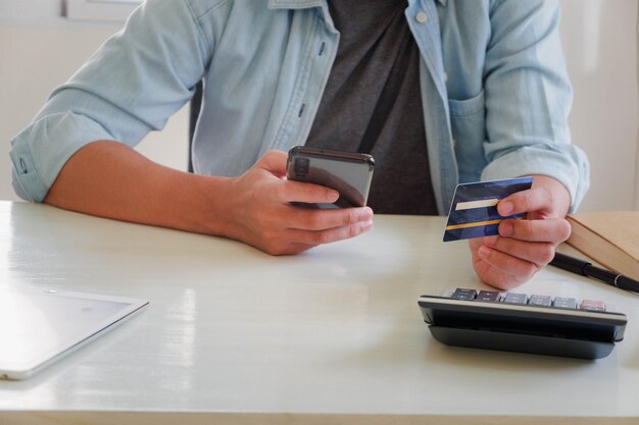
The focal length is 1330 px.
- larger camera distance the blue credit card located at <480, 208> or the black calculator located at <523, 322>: The blue credit card.
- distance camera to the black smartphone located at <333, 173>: 1.212m.
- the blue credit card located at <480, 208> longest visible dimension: 0.091m.
